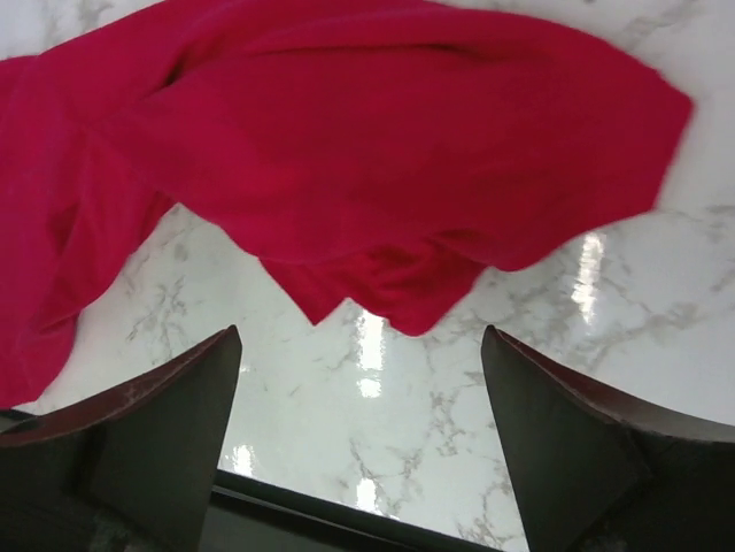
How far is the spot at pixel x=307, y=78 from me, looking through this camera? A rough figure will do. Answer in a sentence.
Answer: The camera sees the spot at pixel x=307, y=78 at a depth of 24 centimetres.
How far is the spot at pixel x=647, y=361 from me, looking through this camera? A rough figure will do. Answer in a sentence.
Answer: The camera sees the spot at pixel x=647, y=361 at a depth of 23 centimetres.
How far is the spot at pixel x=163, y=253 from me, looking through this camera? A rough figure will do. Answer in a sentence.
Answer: The camera sees the spot at pixel x=163, y=253 at a depth of 33 centimetres.
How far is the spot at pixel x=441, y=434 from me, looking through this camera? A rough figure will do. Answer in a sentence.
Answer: The camera sees the spot at pixel x=441, y=434 at a depth of 28 centimetres.
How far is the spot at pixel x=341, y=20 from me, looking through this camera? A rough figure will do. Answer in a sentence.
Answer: The camera sees the spot at pixel x=341, y=20 at a depth of 23 centimetres.
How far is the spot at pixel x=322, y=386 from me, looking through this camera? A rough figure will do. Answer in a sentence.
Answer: The camera sees the spot at pixel x=322, y=386 at a depth of 30 centimetres.
